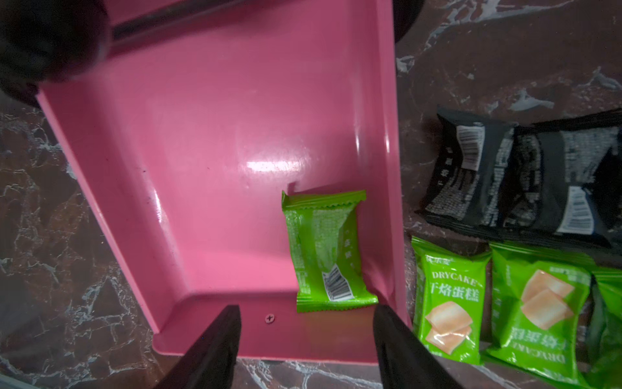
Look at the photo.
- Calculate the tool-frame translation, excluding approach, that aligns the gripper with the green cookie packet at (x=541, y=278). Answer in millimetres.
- right 150 millimetres; down 21 millimetres
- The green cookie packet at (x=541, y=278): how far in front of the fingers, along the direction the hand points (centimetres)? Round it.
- 4 centimetres
